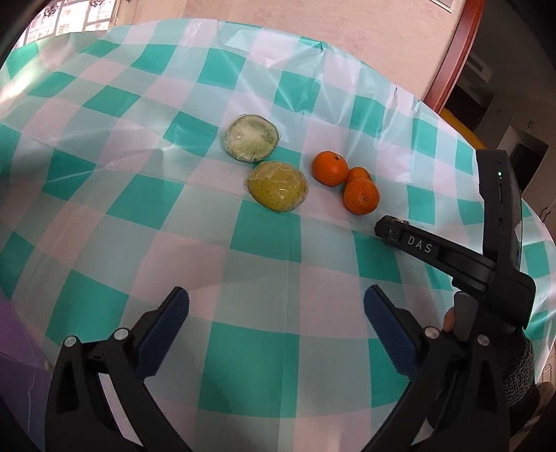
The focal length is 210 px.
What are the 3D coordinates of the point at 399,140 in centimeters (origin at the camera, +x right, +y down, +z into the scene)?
(18.8, -13.6, 27.2)

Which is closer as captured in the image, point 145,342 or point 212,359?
point 145,342

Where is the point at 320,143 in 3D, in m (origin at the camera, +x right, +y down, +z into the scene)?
(0.060, -0.118, 0.277)

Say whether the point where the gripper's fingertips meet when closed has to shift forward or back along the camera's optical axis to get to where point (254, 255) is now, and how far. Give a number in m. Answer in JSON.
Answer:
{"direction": "forward", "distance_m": 0.031}

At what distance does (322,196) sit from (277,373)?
18.9cm

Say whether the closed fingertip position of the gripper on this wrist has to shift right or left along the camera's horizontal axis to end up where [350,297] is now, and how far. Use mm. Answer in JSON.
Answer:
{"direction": "right", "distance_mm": 59}

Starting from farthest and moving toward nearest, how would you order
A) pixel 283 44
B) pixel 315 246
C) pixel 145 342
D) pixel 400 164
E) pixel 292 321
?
pixel 400 164, pixel 283 44, pixel 315 246, pixel 292 321, pixel 145 342

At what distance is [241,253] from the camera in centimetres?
15.9

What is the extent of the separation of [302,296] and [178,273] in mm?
90

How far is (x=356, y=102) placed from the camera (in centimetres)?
25.6

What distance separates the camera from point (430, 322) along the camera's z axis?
16.4 cm

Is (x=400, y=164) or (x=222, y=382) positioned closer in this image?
(x=222, y=382)

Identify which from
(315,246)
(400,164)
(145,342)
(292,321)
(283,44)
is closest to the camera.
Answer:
(145,342)

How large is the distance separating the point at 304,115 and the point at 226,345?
0.284 m

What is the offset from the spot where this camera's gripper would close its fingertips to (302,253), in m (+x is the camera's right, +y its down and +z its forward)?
(0.021, -0.015, 0.045)

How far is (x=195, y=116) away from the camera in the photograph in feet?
0.752

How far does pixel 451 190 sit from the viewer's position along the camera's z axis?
0.908 ft

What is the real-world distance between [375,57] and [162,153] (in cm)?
68.3

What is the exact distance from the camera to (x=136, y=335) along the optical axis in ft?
0.204

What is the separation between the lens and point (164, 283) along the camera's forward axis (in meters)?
0.124

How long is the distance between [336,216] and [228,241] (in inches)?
4.72

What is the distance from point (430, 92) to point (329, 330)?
72.6cm

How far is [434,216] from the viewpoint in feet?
0.897

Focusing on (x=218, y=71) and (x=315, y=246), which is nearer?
(x=315, y=246)

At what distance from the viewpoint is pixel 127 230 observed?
138mm

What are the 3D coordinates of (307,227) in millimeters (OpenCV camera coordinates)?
(28, -1, 199)

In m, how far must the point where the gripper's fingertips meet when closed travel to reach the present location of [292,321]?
0.030
